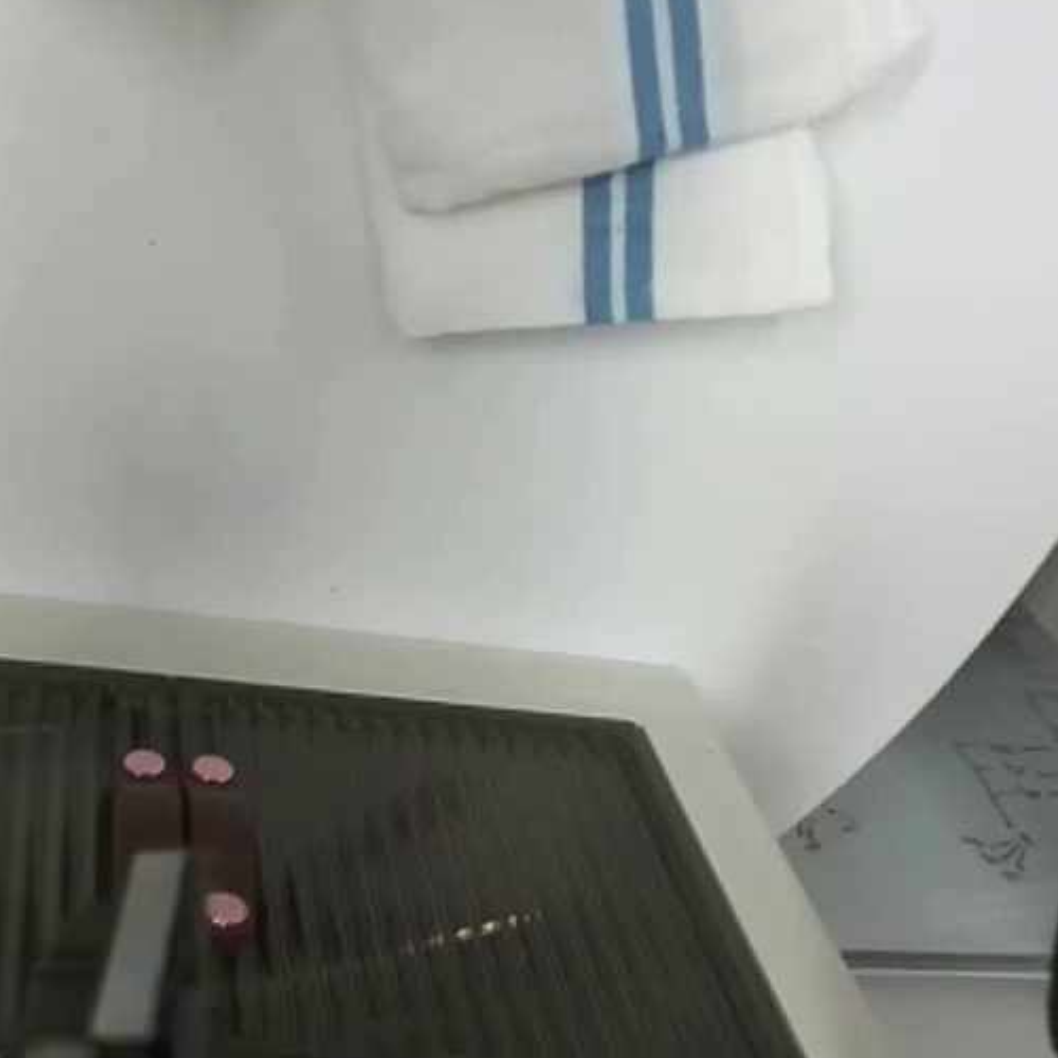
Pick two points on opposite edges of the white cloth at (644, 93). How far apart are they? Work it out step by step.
Real span ≈ 16.2 cm
Edge pixels: (365, 93), (855, 93)
Span in the image = 855 − 365 = 490 px
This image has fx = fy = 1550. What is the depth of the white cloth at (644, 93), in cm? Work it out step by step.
Depth = focal length × real span ÷ span in the image = 1550 × 16.2 ÷ 490 = 51.2 cm
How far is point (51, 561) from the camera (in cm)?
62.0
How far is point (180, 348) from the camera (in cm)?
57.3
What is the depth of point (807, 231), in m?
0.54
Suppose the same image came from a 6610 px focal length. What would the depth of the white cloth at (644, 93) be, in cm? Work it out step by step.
Depth = focal length × real span ÷ span in the image = 6610 × 16.2 ÷ 490 = 218.5 cm
